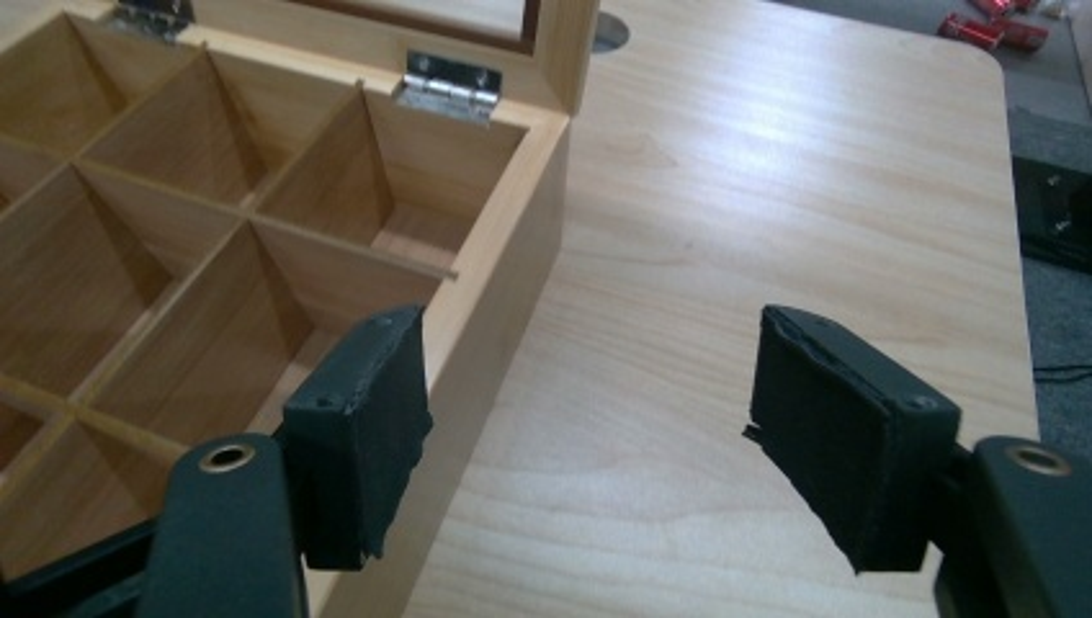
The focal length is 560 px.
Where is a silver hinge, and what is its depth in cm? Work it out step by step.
Pixel: (449, 88)
Endpoints: (404, 77), (499, 100)
Size in the image = √((499 − 404)² + (100 − 77)²) = 98 px
Physical size ≈ 3.8 cm
Distance = focal length × physical size ÷ size in the image = 560 × 3.8 ÷ 98 = 21.7 cm
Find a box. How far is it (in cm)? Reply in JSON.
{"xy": [256, 258], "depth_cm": 17.9}
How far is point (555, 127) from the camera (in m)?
0.20
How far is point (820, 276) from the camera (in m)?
0.26
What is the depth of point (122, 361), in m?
0.14
